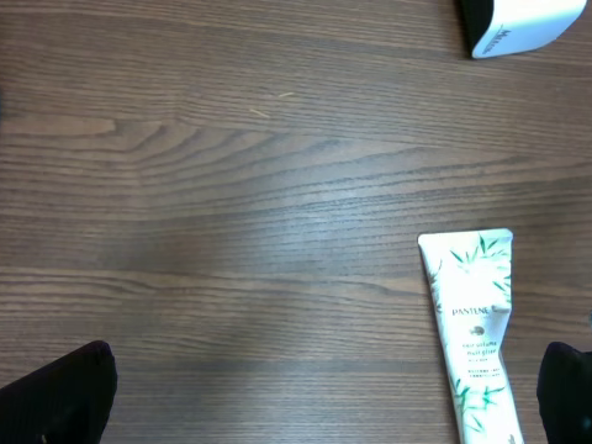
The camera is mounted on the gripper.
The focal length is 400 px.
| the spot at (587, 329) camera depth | 14 in |
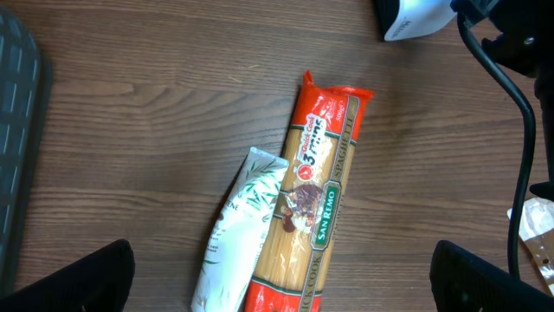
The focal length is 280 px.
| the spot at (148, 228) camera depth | 12 in |
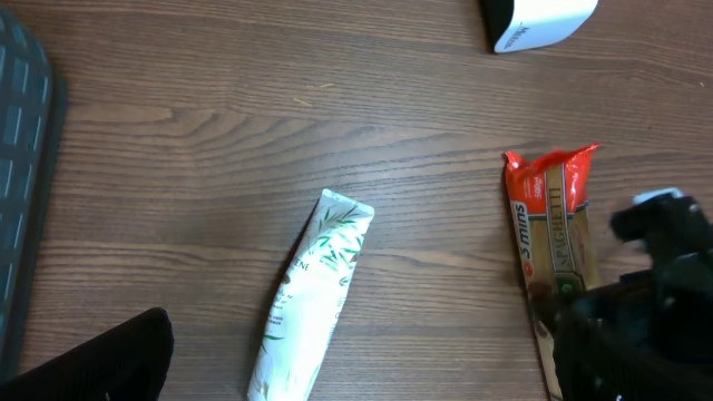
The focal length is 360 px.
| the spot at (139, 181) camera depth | 12 in |
